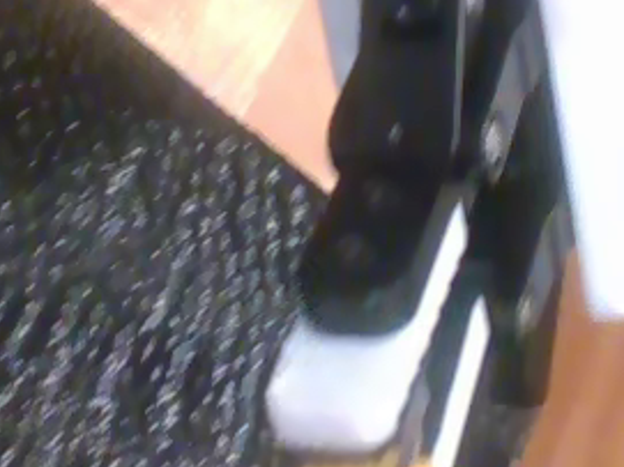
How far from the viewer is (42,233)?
1.634ft

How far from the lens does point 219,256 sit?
53.9 cm

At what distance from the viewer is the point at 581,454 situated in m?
1.92

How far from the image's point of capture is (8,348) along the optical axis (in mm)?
488

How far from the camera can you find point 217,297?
53.6 cm

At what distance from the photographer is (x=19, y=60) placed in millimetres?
500

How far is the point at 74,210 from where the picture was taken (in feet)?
1.66

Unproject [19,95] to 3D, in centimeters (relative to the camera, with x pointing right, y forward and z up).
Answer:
(-10.4, 49.9, 4.9)

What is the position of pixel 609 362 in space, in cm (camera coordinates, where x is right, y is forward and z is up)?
(41.5, 196.4, -18.0)

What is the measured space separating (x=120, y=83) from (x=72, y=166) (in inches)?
1.50

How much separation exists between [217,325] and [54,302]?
0.07 metres

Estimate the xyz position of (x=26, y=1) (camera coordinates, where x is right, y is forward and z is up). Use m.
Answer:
(-0.103, 0.505, 0.084)

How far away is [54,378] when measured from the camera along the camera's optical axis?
497 millimetres

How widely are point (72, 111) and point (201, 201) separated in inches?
2.41

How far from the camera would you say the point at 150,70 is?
53.0 cm
